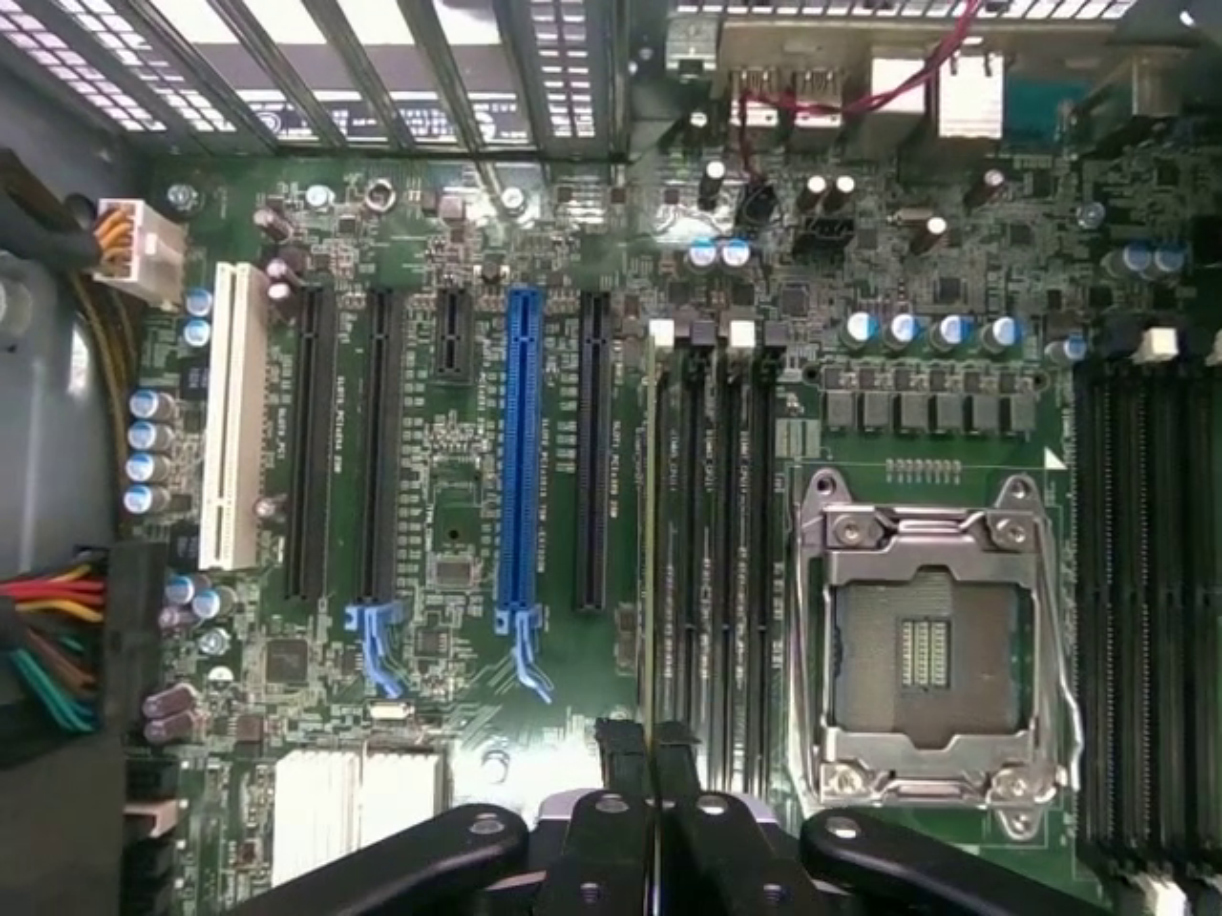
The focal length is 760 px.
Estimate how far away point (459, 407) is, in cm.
22.1
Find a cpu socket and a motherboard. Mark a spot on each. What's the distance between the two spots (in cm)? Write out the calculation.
Cpu socket: pixel (940, 701), depth ≈ 21.1 cm
Motherboard: pixel (676, 437), depth ≈ 21.8 cm
Difference in the image plane ≈ 10.5 cm
Depth difference = 21.8 - 21.1 = 0.7 cm
Distance = √(difference in the image plane² + depth difference²) = √(10.5² + 0.7²) = 10.5 cm
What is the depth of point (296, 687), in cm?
21.7
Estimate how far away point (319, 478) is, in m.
0.218
